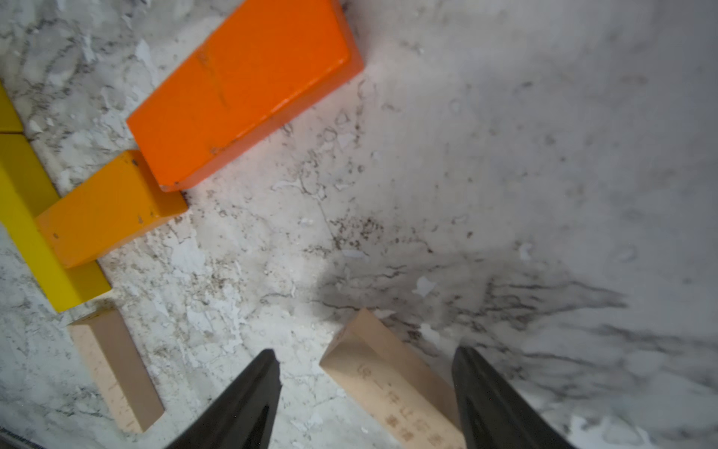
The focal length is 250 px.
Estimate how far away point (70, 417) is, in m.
0.23
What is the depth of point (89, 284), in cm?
14.4
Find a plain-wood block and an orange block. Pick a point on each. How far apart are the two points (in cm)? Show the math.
Plain-wood block: at (98, 332), depth ≈ 14.8 cm
Orange block: at (118, 204), depth ≈ 11.0 cm
Offset in the image plane ≈ 8.4 cm
Depth offset = 14.8 - 11.0 = 3.8 cm
Straight-line distance = √(offset in the image plane² + depth offset²) = √(8.4² + 3.8²) = 9.2 cm
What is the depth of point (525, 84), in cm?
7.0
